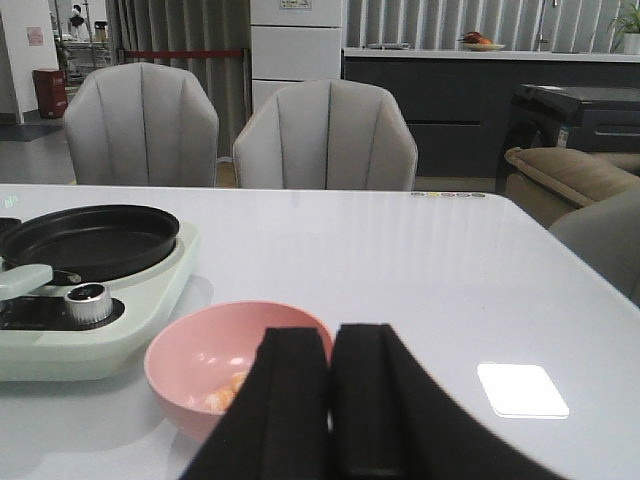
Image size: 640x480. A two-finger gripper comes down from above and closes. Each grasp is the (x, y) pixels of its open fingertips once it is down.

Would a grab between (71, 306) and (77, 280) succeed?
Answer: No

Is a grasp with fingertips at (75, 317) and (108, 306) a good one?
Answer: No

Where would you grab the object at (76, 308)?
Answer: [[50, 317], [127, 302]]

